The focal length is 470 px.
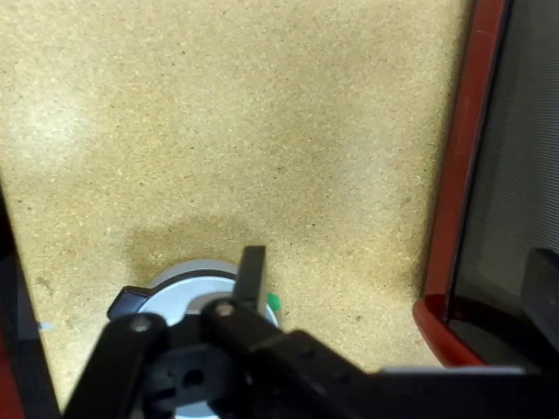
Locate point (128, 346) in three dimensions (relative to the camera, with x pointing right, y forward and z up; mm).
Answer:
(-31, 101, -29)

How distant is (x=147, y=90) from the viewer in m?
0.388

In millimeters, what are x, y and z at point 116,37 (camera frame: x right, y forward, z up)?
(-126, 375, 133)

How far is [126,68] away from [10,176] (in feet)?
0.403

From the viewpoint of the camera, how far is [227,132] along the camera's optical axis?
40.8 centimetres

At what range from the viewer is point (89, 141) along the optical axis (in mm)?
387

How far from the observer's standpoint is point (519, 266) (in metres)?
0.344

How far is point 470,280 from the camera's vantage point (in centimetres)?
39.3

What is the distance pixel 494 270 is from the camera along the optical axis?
36.9 cm

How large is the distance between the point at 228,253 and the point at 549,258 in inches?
12.53

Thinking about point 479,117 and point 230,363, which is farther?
point 479,117

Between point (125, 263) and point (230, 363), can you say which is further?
point (125, 263)

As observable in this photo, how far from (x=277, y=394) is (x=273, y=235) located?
343 mm

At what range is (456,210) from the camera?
40.7 cm

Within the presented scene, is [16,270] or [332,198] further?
[16,270]

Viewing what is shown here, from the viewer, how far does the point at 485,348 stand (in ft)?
1.193

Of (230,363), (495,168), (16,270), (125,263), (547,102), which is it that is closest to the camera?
(230,363)

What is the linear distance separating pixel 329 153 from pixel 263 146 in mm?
61

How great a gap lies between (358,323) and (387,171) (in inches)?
6.15

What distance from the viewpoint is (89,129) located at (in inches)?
15.17

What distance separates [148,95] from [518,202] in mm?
301

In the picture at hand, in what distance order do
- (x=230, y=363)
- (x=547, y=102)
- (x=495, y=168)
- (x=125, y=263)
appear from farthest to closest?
(x=125, y=263), (x=495, y=168), (x=547, y=102), (x=230, y=363)

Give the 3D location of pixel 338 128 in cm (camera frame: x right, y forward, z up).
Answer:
(5.4, 42.6, 7.4)
